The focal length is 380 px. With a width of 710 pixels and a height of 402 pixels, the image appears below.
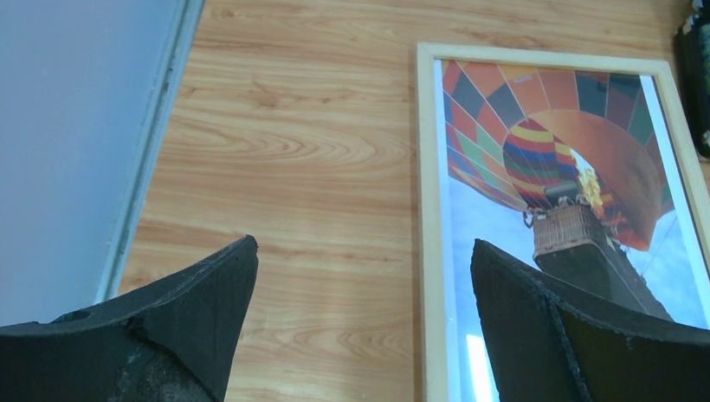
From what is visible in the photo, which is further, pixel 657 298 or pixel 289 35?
pixel 289 35

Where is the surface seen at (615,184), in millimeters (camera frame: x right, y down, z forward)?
(302, -19, 422)

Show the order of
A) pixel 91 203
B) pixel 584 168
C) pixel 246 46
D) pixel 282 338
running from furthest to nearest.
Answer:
pixel 246 46, pixel 584 168, pixel 91 203, pixel 282 338

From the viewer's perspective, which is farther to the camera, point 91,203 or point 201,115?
point 201,115

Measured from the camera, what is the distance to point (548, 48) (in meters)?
0.50

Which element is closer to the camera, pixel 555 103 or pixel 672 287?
pixel 672 287

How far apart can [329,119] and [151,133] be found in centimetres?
21.4

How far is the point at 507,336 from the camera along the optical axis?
4.31 inches

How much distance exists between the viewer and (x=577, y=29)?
0.51m

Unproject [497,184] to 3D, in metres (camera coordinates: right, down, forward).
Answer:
(0.160, -0.018, 0.416)

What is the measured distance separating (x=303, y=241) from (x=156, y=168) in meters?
0.18

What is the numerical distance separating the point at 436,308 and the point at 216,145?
0.30m

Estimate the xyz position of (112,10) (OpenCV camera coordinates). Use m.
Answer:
(-0.259, -0.204, 0.405)

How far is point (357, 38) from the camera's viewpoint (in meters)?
0.49

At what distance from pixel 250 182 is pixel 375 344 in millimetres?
216

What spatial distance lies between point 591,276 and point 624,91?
0.26 m

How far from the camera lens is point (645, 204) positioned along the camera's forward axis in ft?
1.36

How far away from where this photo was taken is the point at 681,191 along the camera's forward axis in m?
0.42

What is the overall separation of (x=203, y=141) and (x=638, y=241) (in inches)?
19.69

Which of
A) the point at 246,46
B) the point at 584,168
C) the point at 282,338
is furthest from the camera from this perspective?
the point at 246,46

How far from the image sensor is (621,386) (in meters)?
0.06

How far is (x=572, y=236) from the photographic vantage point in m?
0.40

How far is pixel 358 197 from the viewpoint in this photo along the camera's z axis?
0.42 meters
